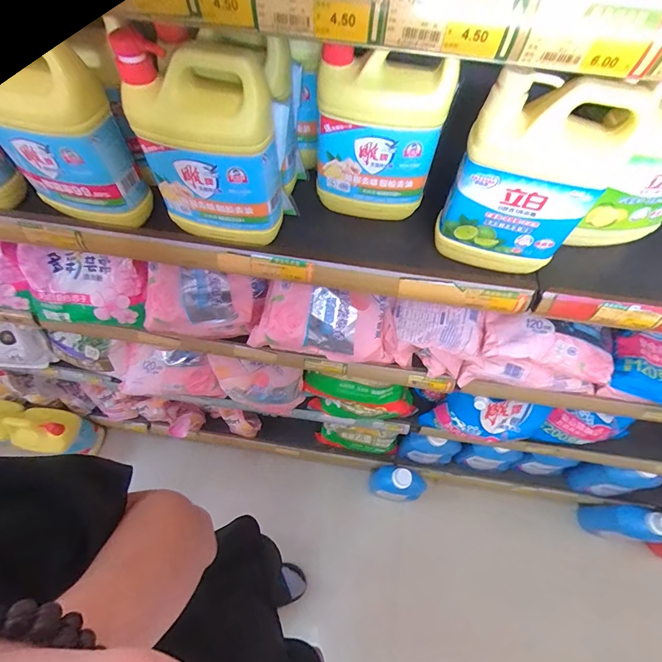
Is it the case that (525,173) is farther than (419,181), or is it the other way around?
(419,181)

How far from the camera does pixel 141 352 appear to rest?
3.352 feet

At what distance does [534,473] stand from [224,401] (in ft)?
3.474

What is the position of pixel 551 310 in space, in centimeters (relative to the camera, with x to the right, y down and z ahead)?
(29.8, -2.8, 50.7)

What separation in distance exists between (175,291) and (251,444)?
85.1 centimetres

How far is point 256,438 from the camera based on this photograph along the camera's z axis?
4.533 feet

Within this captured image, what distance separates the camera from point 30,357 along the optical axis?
1058mm

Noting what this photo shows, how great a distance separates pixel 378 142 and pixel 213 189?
198 mm

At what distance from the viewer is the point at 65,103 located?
353 millimetres

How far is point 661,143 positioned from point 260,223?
0.449 metres

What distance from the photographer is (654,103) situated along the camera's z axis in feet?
1.219

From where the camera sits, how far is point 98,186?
445 millimetres

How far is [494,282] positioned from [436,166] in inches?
6.86

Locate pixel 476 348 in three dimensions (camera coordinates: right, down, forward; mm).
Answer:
(263, 31, 677)

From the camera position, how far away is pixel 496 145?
1.227 feet

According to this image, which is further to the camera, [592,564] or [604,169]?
[592,564]

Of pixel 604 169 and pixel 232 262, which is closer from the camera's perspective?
pixel 604 169

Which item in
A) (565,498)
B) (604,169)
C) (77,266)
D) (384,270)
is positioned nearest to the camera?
(604,169)

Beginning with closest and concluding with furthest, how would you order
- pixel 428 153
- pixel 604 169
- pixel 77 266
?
pixel 604 169 < pixel 428 153 < pixel 77 266

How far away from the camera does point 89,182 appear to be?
0.450m

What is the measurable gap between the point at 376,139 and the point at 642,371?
25.08 inches

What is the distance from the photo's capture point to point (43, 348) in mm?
1044

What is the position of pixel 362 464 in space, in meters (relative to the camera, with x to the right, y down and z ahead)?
(0.115, 0.488, 1.369)
